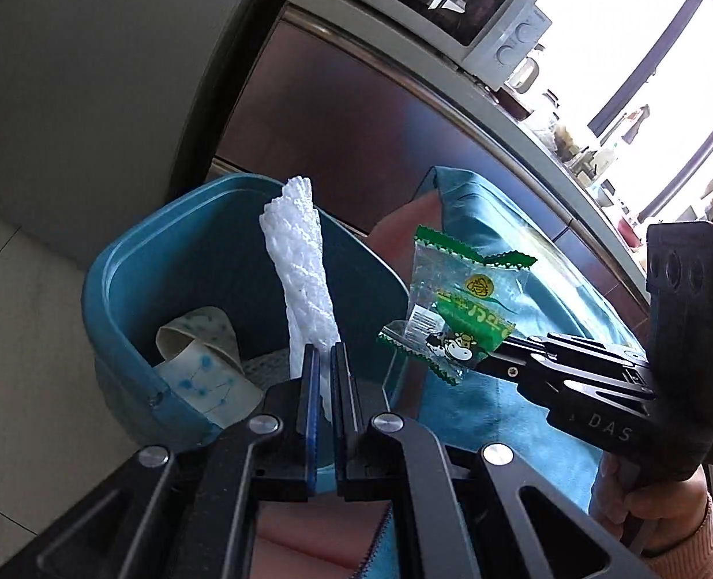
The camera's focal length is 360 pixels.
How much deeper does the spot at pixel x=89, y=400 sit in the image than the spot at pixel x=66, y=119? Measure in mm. 167 mm, approximately.
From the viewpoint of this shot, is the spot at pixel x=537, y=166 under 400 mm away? No.
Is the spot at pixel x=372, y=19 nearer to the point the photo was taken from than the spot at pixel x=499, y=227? No.
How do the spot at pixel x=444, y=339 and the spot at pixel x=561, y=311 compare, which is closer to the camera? Should be the spot at pixel x=444, y=339.
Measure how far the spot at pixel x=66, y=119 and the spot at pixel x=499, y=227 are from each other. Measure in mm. Roughly 714 mm in a straight line.
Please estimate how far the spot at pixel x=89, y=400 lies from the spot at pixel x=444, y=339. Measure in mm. They're about 785 mm apart.
